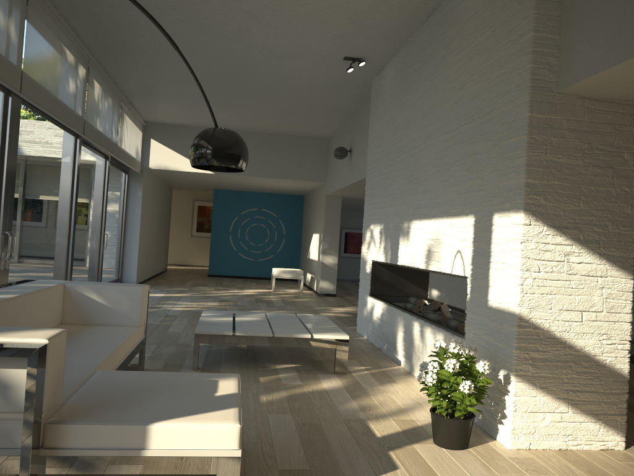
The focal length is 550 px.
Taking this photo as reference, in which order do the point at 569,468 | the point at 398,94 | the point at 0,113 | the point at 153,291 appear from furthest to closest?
the point at 153,291, the point at 398,94, the point at 0,113, the point at 569,468

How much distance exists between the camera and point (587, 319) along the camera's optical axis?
119 inches

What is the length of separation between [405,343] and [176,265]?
13568mm

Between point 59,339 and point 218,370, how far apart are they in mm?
2357

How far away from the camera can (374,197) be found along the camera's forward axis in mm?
6232

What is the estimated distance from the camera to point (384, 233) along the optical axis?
5.69m

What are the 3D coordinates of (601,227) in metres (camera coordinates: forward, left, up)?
(3.05, -1.58, 0.02)

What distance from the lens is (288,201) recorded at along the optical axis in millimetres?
13993

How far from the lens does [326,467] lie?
258cm

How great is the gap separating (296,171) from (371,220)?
4512 mm

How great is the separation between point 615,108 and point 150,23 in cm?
418

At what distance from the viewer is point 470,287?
3.55m

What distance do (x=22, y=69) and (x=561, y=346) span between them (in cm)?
471

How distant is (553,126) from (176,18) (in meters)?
3.65

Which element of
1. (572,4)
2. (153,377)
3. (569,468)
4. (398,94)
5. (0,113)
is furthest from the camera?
(398,94)

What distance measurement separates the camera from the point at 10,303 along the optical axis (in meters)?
2.88

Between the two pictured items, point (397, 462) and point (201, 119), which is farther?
point (201, 119)

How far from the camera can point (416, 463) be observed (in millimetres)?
2680

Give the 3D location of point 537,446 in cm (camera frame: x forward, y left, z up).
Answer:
(298, -120, -117)

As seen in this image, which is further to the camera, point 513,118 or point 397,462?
point 513,118

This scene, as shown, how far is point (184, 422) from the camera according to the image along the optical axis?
198cm

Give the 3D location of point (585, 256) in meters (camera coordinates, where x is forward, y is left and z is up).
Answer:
(3.04, -1.49, -0.14)
